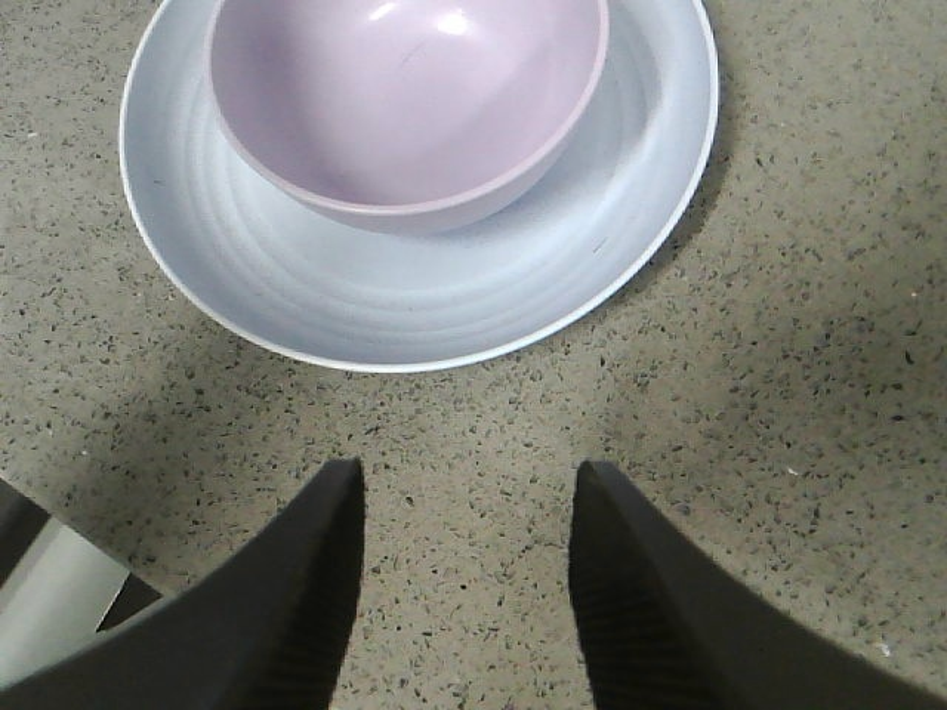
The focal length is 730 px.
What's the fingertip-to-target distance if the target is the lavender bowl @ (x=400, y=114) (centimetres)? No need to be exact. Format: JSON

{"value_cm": 21}

